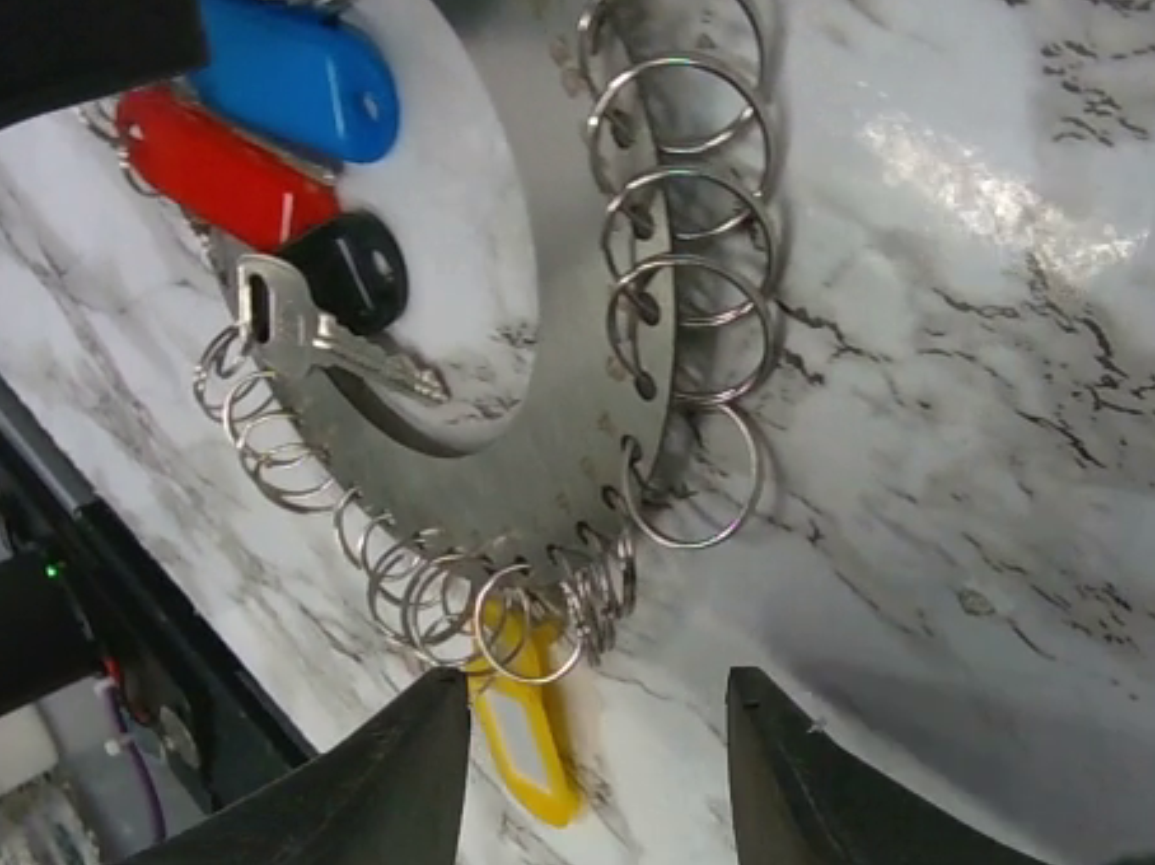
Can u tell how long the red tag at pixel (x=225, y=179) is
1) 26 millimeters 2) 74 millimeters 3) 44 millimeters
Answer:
3) 44 millimeters
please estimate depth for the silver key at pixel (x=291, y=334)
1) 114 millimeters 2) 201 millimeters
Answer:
2) 201 millimeters
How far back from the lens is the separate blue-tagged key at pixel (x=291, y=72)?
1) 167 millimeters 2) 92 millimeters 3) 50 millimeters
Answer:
1) 167 millimeters
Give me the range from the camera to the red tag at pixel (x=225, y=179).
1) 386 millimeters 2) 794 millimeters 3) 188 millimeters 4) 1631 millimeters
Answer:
3) 188 millimeters
